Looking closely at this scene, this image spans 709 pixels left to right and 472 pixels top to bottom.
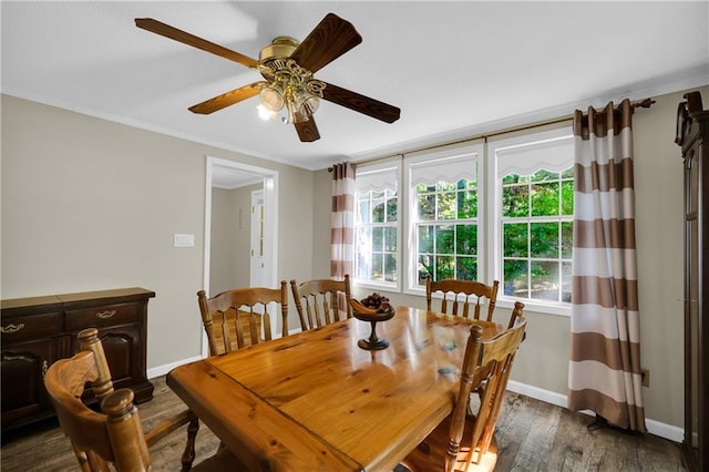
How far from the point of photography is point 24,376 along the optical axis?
2.01 meters

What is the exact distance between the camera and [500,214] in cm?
287

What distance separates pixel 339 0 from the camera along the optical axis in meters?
1.40

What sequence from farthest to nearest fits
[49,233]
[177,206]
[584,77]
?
1. [177,206]
2. [49,233]
3. [584,77]

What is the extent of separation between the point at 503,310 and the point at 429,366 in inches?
74.2

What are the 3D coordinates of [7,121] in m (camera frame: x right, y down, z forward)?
(-2.52, -0.83, 2.23)

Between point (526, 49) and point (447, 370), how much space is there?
1779mm

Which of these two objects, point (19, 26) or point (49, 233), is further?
point (49, 233)

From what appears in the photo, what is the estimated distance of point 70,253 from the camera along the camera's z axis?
2.49m

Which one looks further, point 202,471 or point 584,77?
point 584,77

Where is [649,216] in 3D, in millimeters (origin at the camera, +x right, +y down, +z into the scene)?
(2063, -135, 2143)

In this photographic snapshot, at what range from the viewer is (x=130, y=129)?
2793 mm

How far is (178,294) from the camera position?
3.09 m

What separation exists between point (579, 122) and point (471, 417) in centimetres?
223

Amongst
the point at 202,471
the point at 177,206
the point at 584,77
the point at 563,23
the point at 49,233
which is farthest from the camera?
the point at 177,206

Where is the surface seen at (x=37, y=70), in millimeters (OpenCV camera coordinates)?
(-2056, -1073, 1986)

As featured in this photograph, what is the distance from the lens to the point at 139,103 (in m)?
2.45

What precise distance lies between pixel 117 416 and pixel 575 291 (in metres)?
2.72

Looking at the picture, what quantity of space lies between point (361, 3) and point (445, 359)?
5.43 ft

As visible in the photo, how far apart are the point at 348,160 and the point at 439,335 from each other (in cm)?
290

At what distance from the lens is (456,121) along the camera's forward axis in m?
2.79

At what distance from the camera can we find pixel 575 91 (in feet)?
7.21

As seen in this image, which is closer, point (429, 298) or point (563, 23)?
point (563, 23)
